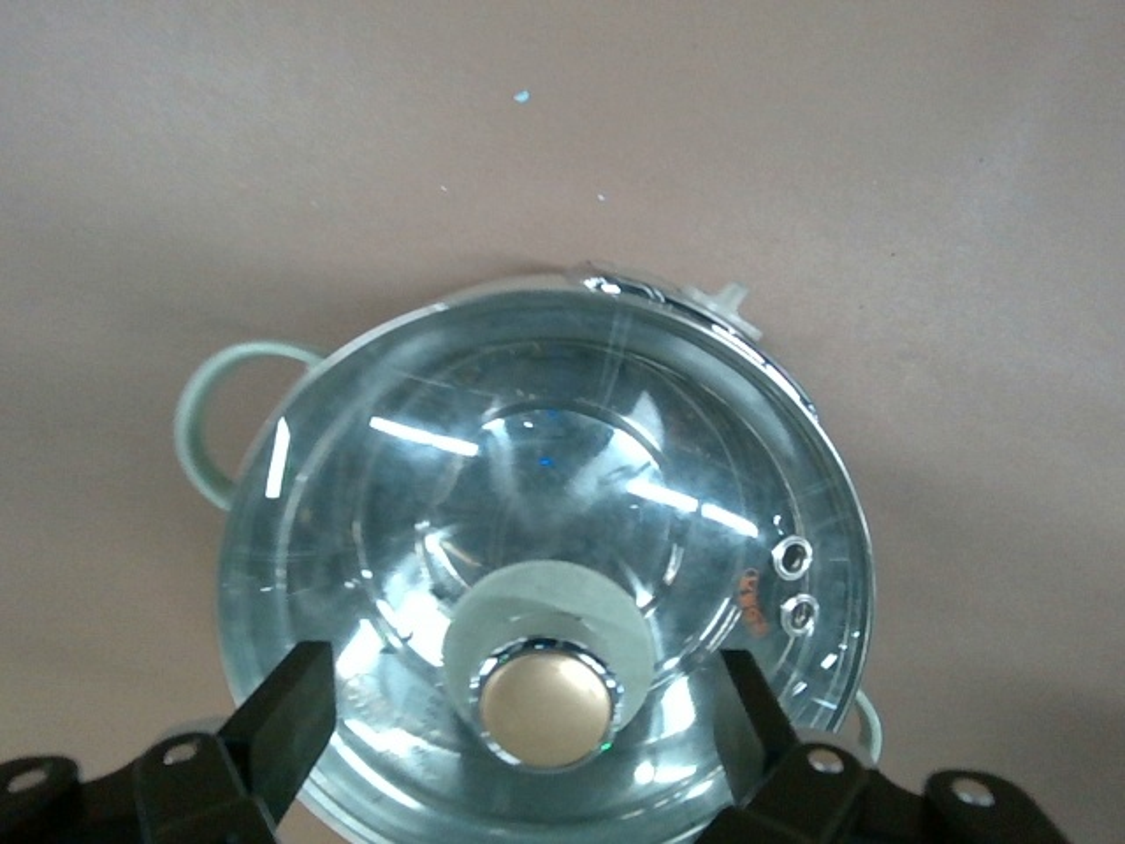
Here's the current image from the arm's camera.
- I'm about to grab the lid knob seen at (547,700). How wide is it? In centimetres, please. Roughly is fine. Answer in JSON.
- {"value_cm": 4}
